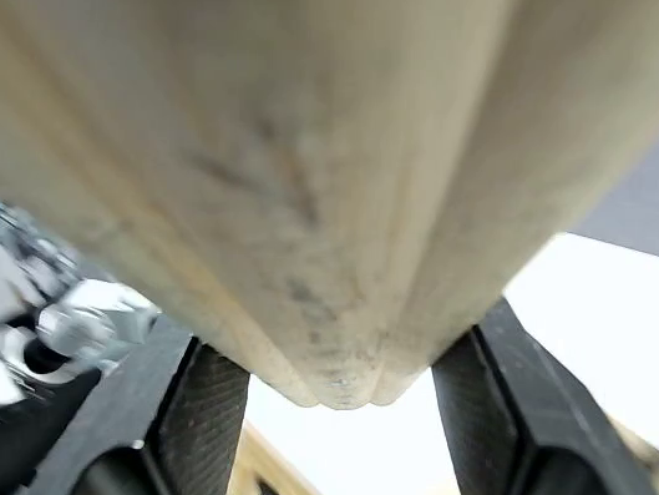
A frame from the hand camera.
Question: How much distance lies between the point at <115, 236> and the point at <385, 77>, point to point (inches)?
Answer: Around 1.4 in.

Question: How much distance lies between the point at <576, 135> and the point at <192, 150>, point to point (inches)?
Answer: Around 1.5 in.

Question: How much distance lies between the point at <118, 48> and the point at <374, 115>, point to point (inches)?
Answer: Around 0.9 in.

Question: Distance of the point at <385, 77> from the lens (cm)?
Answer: Around 3.5 cm.

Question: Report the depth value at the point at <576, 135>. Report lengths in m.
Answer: Around 0.038 m.

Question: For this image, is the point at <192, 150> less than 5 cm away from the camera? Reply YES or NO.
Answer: YES.

